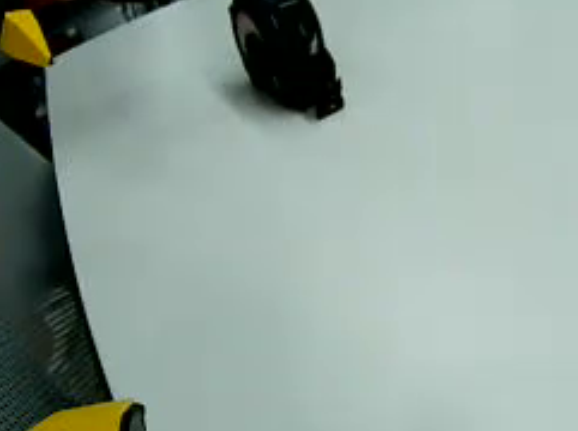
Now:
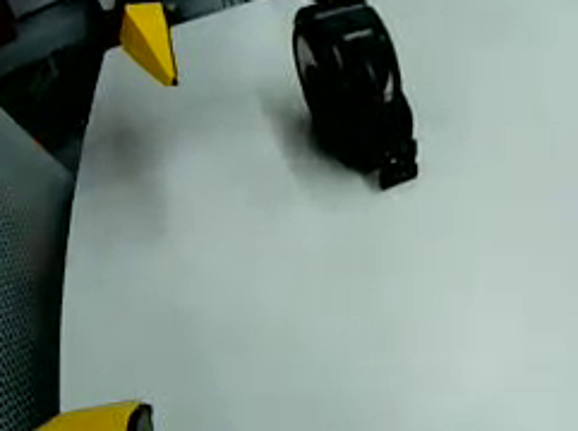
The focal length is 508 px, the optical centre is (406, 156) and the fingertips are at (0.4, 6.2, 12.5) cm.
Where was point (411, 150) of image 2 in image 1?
[337, 87]
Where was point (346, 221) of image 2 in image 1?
[289, 156]
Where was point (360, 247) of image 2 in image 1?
[303, 181]
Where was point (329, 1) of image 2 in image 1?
out of view
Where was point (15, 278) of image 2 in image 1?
[18, 241]
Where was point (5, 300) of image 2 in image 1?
[14, 258]
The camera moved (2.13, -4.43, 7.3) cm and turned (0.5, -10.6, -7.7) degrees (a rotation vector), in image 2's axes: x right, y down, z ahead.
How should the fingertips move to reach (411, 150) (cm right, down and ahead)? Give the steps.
Match in image 1: (337, 87)
Lens distortion: small
Corrected for the turn = (337, 87) rotated by (-0.5, 10.6, 7.7) degrees = (441, 90)
Disparity in y = 90 - 150 = -60 px
Pixels from centre = 90 - 156 = -66 px
Depth = (focal length * move down - pixels from centre * move ahead) / disparity = (508 * (-4.43) - (-66) * 7.3) / (-60) = (-2250.44 - (-481.8)) / (-60) = -1768.64 / (-60) = 29.5 cm
Right of the camera = (x - centre x) * depth / focal length = (411 - 406) * 29.5 / 508 = 0.3 cm
Down from the camera = (y - centre y) * depth / focal length = (150 - 156) * 29.5 / 508 = -0.3 cm
Offset = (right, down, depth) - fingertips = (0.3, -0.3, 29.5) - (0.4, 6.2, 12.5) = (-0.1, -6.5, 17.0) cm
Between the fingers? no
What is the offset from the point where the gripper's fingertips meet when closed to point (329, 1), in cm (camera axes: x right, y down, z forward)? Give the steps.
Match in image 1: out of view, so can't triangulate
Depth by eye: about 30.3 cm
Right of the camera: about -4.8 cm
Down from the camera: about -9.7 cm
Offset = (right, down, depth) - fingertips = (-4.8, -9.7, 30.3) - (0.4, 6.2, 12.5) = (-5.2, -15.9, 17.8) cm
Between the fingers? no
